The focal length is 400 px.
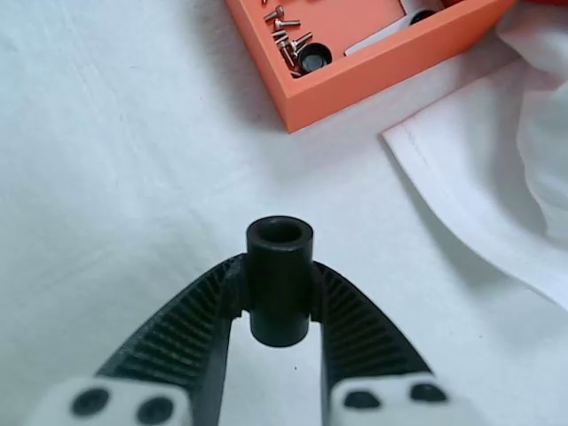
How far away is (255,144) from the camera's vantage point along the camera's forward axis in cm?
19.5

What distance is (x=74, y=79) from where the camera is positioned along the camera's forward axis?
19.9cm

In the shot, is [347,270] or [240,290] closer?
[240,290]

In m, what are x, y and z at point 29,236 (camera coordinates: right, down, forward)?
(-0.127, 0.011, 0.194)

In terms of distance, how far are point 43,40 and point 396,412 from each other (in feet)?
0.75

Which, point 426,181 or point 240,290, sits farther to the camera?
point 426,181

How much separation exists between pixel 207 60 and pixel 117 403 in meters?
0.17

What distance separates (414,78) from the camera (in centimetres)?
19.6

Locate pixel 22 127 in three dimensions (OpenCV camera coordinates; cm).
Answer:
(-13.3, -4.3, 19.8)

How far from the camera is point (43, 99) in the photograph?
0.653 feet

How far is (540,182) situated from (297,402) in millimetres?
143

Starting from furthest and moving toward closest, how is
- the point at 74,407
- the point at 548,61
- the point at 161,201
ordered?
the point at 161,201
the point at 548,61
the point at 74,407

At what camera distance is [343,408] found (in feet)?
0.24

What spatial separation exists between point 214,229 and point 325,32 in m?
0.11

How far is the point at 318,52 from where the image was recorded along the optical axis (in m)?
0.19

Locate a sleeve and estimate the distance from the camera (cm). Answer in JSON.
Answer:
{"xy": [279, 305], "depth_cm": 12.4}

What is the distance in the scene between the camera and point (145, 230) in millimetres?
193

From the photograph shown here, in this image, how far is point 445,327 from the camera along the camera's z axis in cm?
18.6
